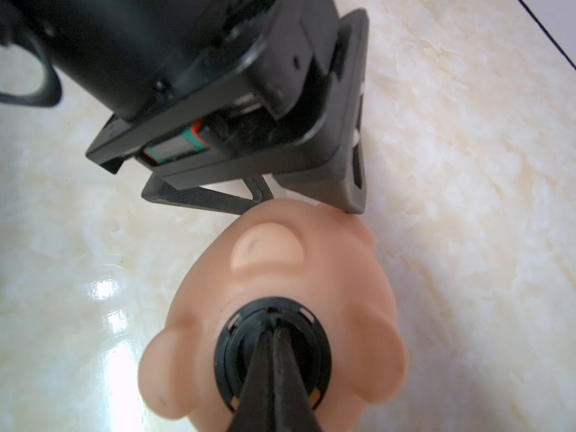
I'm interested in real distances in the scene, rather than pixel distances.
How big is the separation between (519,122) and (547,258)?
0.150m

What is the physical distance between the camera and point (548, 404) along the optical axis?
0.680ft

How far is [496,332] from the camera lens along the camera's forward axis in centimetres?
21.6

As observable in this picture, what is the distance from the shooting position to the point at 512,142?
28.5 centimetres

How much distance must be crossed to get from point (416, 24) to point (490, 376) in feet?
1.189

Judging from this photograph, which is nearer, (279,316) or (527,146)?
(279,316)

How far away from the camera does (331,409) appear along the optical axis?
3.41 inches

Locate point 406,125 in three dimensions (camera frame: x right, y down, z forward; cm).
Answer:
(12.4, -8.9, 26.1)

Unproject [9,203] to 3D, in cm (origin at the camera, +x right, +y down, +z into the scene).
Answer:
(-20.6, -0.8, 16.5)

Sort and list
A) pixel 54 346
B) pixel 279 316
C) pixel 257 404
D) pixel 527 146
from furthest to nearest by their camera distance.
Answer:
1. pixel 527 146
2. pixel 54 346
3. pixel 279 316
4. pixel 257 404

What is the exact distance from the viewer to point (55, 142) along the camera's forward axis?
18.3 centimetres

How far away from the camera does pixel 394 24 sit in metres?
0.304

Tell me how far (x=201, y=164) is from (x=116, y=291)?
0.489 ft

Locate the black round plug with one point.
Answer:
[227,355]

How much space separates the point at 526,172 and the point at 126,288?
0.397 metres

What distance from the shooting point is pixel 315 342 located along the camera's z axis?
0.085m

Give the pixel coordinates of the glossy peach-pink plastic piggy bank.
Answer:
(274, 269)

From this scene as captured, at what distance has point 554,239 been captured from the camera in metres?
0.257

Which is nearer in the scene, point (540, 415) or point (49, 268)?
point (49, 268)
